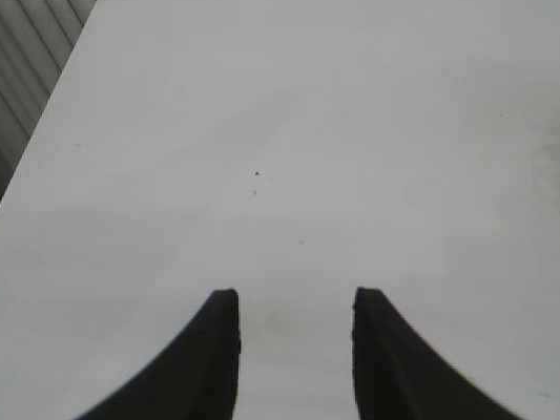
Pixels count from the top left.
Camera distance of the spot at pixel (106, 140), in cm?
49.3 cm.
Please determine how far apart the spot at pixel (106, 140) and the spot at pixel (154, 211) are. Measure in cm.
9.6 cm.
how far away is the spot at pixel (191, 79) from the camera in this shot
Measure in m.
0.533 m.
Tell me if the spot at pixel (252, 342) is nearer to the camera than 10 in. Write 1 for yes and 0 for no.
0
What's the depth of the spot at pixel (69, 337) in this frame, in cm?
38.8 cm.
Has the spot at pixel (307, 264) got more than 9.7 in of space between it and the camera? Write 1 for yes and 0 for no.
1
